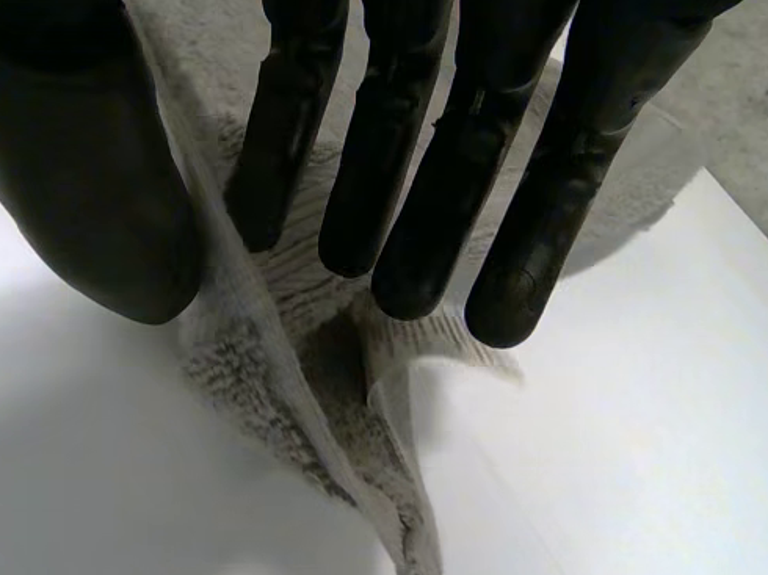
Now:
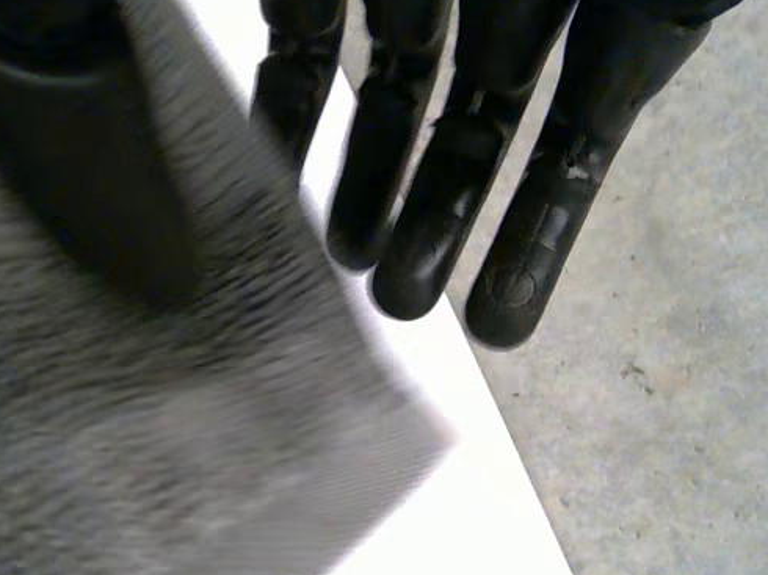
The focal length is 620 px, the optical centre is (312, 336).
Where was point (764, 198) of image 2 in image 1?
out of view
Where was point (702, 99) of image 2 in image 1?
out of view
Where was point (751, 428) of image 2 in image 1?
out of view
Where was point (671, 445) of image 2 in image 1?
out of view
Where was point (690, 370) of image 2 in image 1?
out of view
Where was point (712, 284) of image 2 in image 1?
out of view
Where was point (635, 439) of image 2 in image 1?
out of view
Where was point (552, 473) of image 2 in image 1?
out of view
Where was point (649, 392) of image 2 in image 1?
out of view
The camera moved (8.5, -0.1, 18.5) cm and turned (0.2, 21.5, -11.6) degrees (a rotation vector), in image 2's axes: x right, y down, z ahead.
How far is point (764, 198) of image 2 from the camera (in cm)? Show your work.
Same point in image 1: out of view, so can't triangulate
Estimated depth ≈ 41.3 cm
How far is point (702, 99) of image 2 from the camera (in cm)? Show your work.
Same point in image 1: out of view, so can't triangulate
Estimated depth ≈ 42.0 cm
